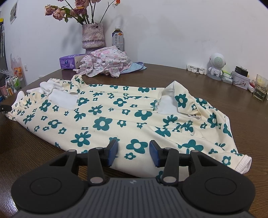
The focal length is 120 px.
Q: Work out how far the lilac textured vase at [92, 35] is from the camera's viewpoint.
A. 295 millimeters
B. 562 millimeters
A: B
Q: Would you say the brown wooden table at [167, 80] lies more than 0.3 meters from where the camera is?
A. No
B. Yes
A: B
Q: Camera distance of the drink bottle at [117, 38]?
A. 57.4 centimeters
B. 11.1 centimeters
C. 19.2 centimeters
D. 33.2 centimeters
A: A
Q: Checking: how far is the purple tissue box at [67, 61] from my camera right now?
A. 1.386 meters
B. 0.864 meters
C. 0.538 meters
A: C
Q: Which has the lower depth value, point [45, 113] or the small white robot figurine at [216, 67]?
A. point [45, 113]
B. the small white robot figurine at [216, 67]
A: A
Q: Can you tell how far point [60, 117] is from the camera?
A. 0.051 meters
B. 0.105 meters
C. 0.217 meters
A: C
